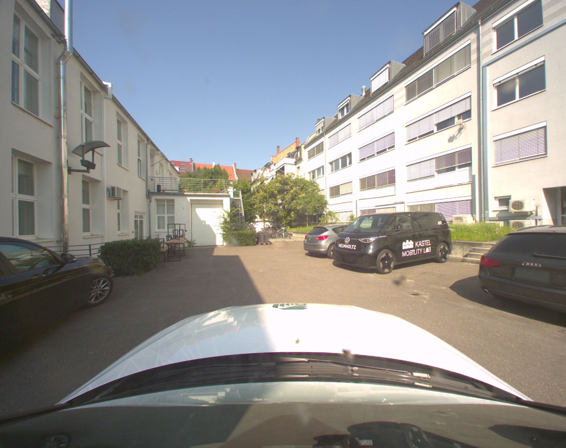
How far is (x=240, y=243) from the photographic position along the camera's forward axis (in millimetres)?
15095

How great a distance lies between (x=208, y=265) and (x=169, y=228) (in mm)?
10397

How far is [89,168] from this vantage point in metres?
7.68

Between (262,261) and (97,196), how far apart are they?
311 inches

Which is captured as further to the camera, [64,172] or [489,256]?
[64,172]

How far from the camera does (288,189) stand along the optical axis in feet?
85.9

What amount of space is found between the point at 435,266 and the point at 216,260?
26.8ft

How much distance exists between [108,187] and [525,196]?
2036 centimetres

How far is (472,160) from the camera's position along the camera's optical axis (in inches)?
495

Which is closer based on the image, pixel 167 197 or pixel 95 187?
pixel 95 187

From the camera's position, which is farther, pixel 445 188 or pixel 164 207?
pixel 164 207

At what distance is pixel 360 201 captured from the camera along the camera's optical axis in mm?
21098

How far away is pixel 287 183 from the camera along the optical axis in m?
25.3

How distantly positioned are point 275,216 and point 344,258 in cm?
2027

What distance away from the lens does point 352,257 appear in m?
6.66

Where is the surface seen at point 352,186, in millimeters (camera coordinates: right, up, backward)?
(6893, 3716, -22135)

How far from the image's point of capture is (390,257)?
6423 mm

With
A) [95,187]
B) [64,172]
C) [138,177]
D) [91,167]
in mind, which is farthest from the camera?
[138,177]

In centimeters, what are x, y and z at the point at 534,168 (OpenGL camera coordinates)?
(1197, 259, -1025)

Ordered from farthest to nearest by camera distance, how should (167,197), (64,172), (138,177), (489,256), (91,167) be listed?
(167,197), (138,177), (91,167), (64,172), (489,256)

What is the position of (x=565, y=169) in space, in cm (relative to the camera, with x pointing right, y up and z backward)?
(1234, 231, -938)

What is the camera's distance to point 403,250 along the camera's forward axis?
6.68 meters

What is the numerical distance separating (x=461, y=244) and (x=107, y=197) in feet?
50.9
